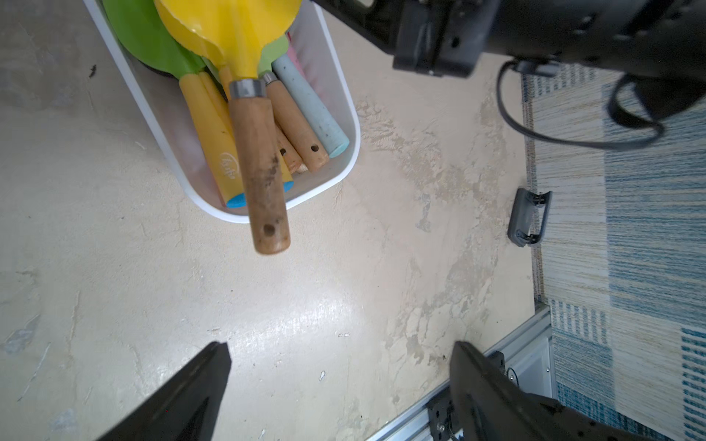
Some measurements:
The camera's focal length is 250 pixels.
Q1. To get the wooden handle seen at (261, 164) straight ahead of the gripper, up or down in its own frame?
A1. up

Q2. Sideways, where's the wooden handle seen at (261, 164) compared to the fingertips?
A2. left 41 millimeters

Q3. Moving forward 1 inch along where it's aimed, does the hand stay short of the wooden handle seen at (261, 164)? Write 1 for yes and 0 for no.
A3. 1

